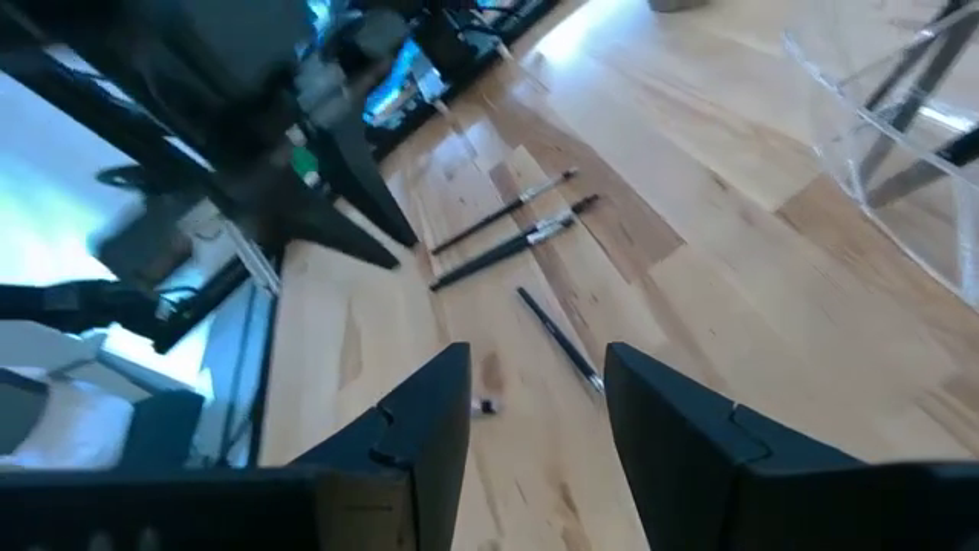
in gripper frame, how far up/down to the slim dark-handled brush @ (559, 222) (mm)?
down by 41
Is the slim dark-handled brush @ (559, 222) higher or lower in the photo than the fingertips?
higher
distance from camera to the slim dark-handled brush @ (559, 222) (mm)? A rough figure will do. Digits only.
386
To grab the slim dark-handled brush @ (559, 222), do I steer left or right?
right
